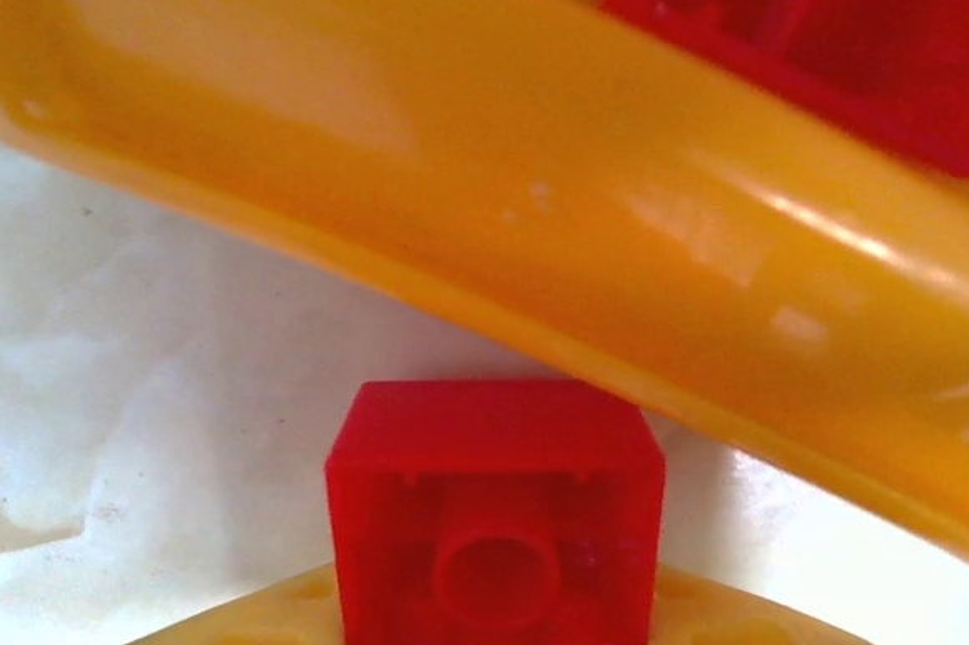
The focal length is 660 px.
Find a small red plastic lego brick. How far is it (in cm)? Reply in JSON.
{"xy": [493, 505], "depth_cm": 6.7}
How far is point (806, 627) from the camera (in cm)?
7.0
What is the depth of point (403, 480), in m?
0.07
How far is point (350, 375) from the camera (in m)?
0.08
